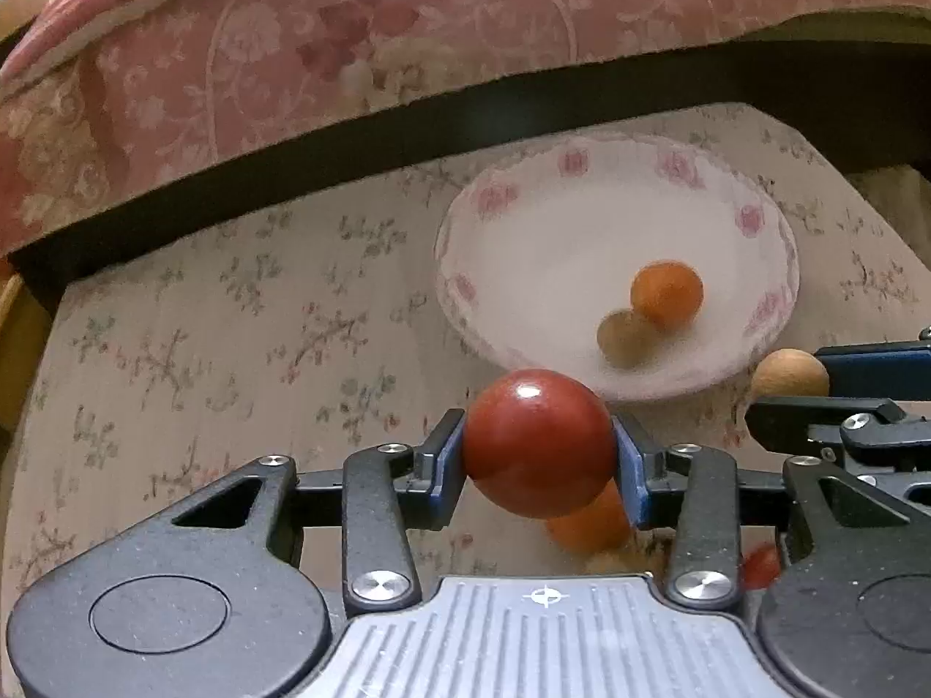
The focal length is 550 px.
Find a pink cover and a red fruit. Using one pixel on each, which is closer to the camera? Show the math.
Pink cover: at (320, 32), depth ≈ 29.2 cm
Red fruit: at (536, 442), depth ≈ 12.3 cm
Compare the depths: 12.3 < 29.2
Closer: red fruit
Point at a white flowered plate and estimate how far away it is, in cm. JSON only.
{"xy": [544, 244], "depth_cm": 30.3}
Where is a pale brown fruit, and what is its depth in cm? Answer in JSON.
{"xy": [793, 372], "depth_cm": 16.1}
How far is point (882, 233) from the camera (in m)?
0.306
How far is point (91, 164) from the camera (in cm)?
27.5
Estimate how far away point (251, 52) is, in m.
0.284
